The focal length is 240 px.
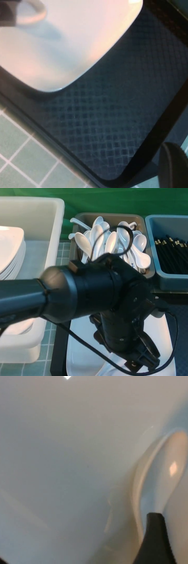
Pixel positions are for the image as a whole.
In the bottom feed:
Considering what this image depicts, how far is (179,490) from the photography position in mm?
159

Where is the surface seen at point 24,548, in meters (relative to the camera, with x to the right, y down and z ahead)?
(-0.049, 0.055, 0.175)

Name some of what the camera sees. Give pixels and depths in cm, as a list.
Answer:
- white spoon (164, 472): 15.6 cm
- plate (47, 454): 15.8 cm

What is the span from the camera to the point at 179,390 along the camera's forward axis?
0.474ft

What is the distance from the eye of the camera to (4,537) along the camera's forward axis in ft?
0.568

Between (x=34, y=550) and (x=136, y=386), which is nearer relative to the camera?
(x=136, y=386)

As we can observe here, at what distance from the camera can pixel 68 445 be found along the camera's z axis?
0.511ft

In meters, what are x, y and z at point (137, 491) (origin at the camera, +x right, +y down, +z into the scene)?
(0.030, 0.015, 0.159)

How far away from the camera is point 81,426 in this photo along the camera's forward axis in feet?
0.501

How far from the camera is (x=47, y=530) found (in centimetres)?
17.2

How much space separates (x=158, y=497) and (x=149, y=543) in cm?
7.7

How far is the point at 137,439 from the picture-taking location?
153 mm

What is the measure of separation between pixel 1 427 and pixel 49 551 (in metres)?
0.091

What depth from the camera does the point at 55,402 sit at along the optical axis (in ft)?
0.492

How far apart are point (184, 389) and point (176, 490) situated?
0.221 feet

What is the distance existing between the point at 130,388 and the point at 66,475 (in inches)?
2.73
